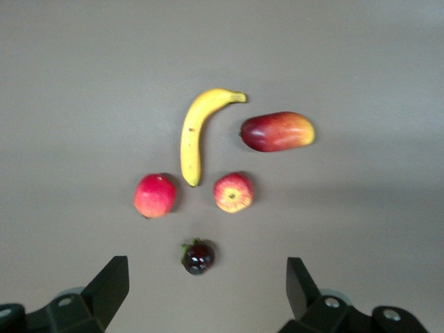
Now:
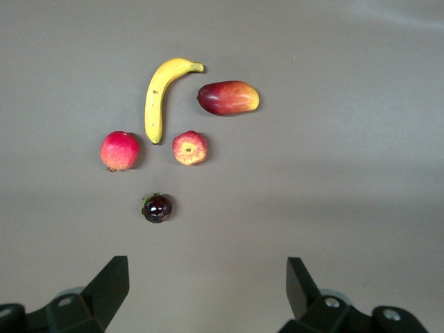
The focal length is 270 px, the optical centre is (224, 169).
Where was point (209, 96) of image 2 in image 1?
[253, 132]
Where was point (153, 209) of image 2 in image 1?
[194, 259]
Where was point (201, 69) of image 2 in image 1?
[243, 99]
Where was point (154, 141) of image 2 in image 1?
[192, 184]
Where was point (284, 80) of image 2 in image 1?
[343, 106]
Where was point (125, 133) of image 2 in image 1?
[160, 177]
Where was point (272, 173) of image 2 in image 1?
[331, 216]
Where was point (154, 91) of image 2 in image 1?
[190, 129]
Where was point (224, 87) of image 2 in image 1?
[271, 121]
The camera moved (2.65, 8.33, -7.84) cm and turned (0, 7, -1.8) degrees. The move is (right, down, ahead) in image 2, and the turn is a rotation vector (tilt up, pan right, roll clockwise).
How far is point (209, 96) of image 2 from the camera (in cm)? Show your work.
Match in image 1: (253, 132)
Lens distortion: small
Without the rotation = (253, 132) rotated by (0, -7, 1.8) degrees = (221, 133)
Shift in y = 133 - 96 = 37 px
Pixels from centre = 133 - 169 = -36 px
Depth = (focal length * move down - pixels from centre * move ahead) / shift = (270 * 8.33 - (-36) * (-7.84)) / 37 = (2249.1 - 282.24) / 37 = 1966.86 / 37 = 53.2 cm
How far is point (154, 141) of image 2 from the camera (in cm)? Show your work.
Match in image 1: (192, 184)
Lens distortion: small
Without the rotation = (192, 184) rotated by (0, -7, 1.8) degrees = (157, 183)
Shift in y = 183 - 141 = 42 px
Pixels from centre = 183 - 169 = 14 px
Depth = (focal length * move down - pixels from centre * move ahead) / shift = (270 * 8.33 - 14 * (-7.84)) / 42 = (2249.1 - (-109.76)) / 42 = 2358.86 / 42 = 56.2 cm
